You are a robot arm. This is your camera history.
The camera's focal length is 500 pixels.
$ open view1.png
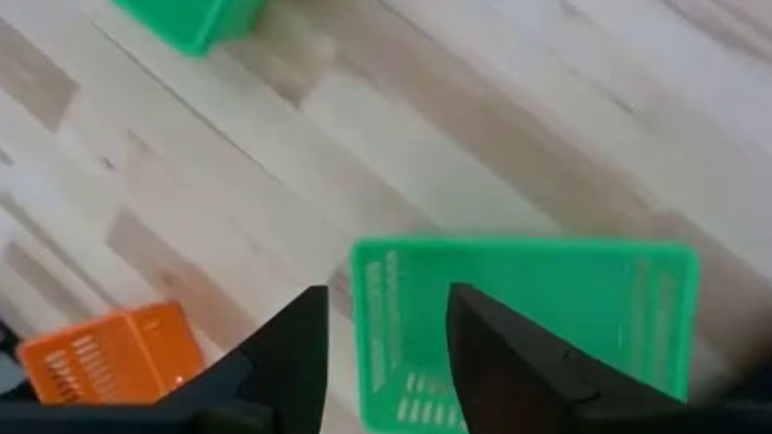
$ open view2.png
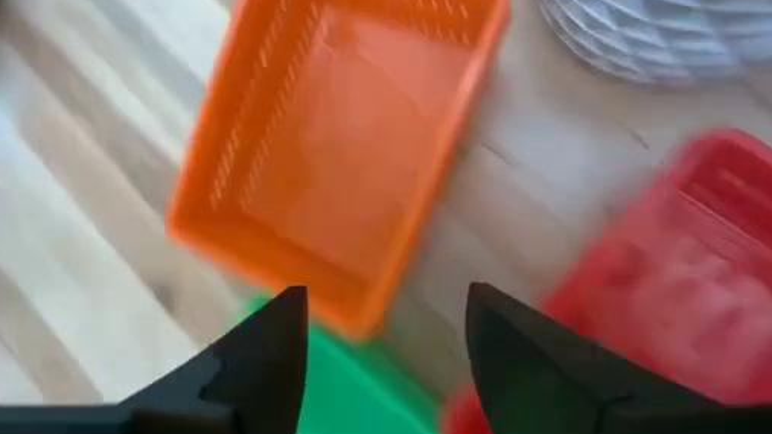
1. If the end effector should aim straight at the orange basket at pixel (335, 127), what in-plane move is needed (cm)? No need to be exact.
1 left / 1 up
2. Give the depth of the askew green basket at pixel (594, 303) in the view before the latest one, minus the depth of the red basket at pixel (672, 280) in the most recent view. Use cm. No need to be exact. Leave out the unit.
4
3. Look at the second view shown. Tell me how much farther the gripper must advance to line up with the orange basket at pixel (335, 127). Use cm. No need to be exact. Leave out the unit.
20
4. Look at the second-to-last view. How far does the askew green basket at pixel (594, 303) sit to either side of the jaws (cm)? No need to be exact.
13 right
